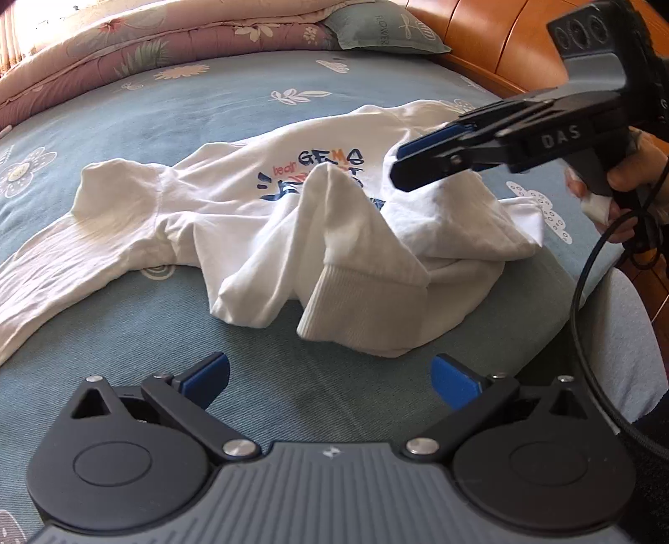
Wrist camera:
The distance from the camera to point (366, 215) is 17 centimeters.
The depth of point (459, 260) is 23 centimeters.
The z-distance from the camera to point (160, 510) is 4 centimeters.
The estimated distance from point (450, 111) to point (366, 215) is 43 centimeters.
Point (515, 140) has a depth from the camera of 10 centimeters.
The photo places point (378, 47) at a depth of 78 centimeters.
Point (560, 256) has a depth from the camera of 32 centimeters.
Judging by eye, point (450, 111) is 45 centimeters from the camera.
